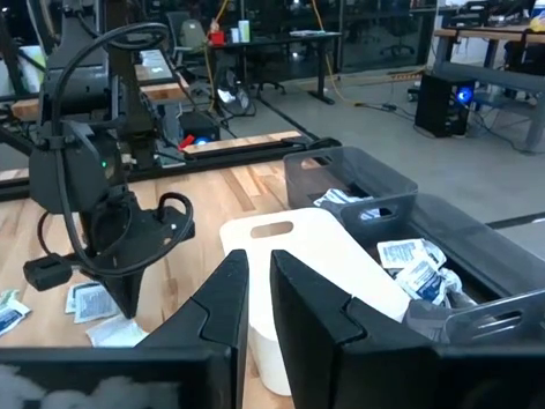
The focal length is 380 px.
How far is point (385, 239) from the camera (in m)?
0.504
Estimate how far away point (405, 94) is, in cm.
424.6
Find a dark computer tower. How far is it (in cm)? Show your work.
Location: (447, 93)
Opposite edges: (439, 137), (448, 77)
Size in pixels = sqrt((448 - 439)^2 + (137 - 77)^2) = 61 px
True size: about 46.4 cm
Depth = focal length * true size / size in pixels = 380 * 46.4 / 61 = 289.0 cm
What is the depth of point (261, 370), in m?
0.339
